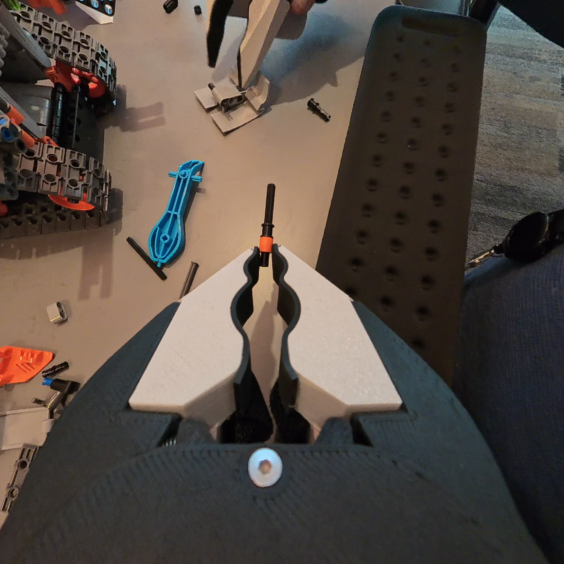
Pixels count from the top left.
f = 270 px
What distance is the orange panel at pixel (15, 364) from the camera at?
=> About 18.9 cm from the camera.
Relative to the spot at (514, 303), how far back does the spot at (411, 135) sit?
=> Something like 4.1 cm.
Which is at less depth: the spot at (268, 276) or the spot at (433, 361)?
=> That's the spot at (433, 361).
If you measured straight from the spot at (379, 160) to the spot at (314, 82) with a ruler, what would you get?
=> Roughly 11.3 cm in a straight line.
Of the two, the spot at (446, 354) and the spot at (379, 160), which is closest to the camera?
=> Pretty sure it's the spot at (446, 354).
